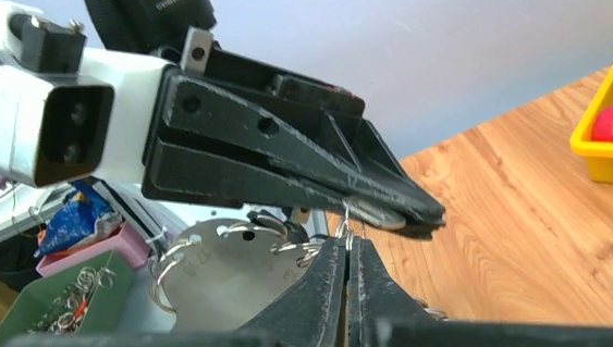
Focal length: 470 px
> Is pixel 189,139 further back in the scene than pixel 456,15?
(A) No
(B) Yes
(A) No
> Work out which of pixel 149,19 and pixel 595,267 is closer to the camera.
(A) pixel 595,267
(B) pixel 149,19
(B) pixel 149,19
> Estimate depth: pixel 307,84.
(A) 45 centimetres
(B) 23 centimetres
(B) 23 centimetres
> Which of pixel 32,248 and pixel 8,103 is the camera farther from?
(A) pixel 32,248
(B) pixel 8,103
(A) pixel 32,248
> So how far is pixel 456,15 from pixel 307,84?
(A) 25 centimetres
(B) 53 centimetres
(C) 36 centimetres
(B) 53 centimetres
